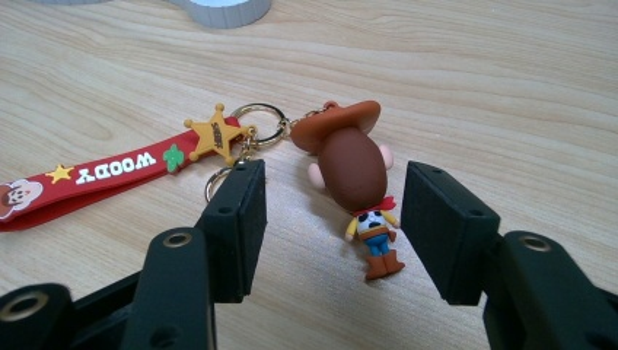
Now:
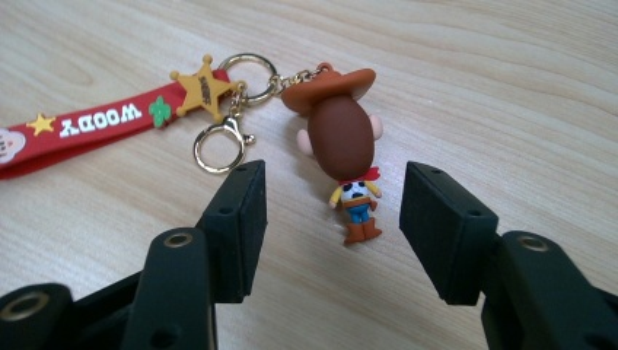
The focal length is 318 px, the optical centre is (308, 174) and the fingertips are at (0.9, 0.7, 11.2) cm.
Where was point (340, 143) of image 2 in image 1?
[351, 171]
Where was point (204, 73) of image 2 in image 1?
[216, 120]
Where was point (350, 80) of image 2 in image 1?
[356, 110]
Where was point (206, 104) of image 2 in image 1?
[218, 148]
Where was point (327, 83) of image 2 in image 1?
[333, 115]
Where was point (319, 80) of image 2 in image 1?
[326, 113]
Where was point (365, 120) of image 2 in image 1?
[374, 149]
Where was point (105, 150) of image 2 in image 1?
[118, 198]
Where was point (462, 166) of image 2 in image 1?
[480, 194]
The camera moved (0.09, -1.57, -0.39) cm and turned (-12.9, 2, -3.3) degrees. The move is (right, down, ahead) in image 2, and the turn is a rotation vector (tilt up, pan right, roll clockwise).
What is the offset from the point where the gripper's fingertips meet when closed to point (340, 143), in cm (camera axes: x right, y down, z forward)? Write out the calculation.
Same point in image 1: (351, 171)
Lens distortion: small
Without the rotation = (351, 171) rotated by (12.9, -2, 3.3) degrees = (343, 100)
Disparity in y = 100 - 143 = -43 px
Pixels from centre = 100 - 174 = -74 px
Depth = (focal length * move down - pixels from centre * move ahead) / disparity = (318 * (-1.57) - (-74) * (-0.39)) / (-43) = (-499.26 - 28.86) / (-43) = -528.12 / (-43) = 12.3 cm
Right of the camera = (x - centre x) * depth / focal length = (340 - 308) * 12.3 / 318 = 1.2 cm
Down from the camera = (y - centre y) * depth / focal length = (143 - 174) * 12.3 / 318 = -1.2 cm
From the fingertips = (right, down, depth) - fingertips = (1.2, -1.2, 12.3) - (0.9, 0.7, 11.2) = (0.3, -1.9, 1.1) cm
Between the fingers? no
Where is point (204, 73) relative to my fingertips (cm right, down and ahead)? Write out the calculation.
Same point in image 1: (216, 120)
Lens distortion: small
Without the rotation = (216, 120) rotated by (12.9, -2, 3.3) degrees = (203, 35)
Disparity in y = 35 - 73 = -38 px
Pixels from centre = 35 - 174 = -139 px
Depth = (focal length * move down - pixels from centre * move ahead) / disparity = (318 * (-1.57) - (-139) * (-0.39)) / (-38) = (-499.26 - 54.21) / (-38) = -553.47 / (-38) = 14.6 cm
Right of the camera = (x - centre x) * depth / focal length = (204 - 308) * 14.6 / 318 = -4.8 cm
Down from the camera = (y - centre y) * depth / focal length = (73 - 174) * 14.6 / 318 = -4.6 cm
From the fingertips = (right, down, depth) - fingertips = (-4.8, -4.6, 14.6) - (0.9, 0.7, 11.2) = (-5.7, -5.3, 3.4) cm
Between the fingers? no
